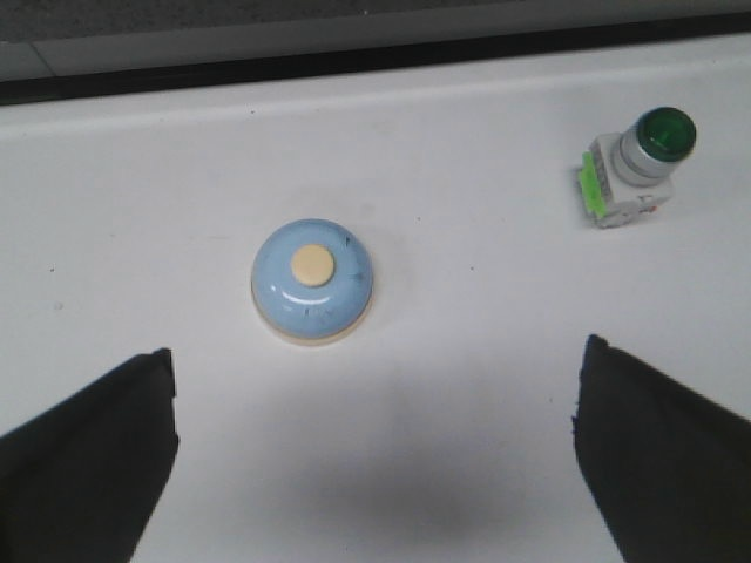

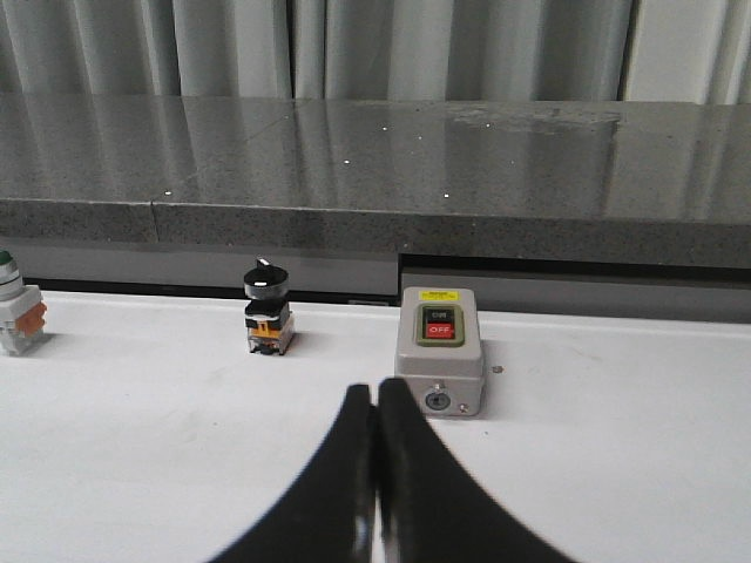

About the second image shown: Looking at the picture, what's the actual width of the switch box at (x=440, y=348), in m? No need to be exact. approximately 0.06 m
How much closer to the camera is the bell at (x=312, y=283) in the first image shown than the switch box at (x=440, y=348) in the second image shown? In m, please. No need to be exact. 0.12 m
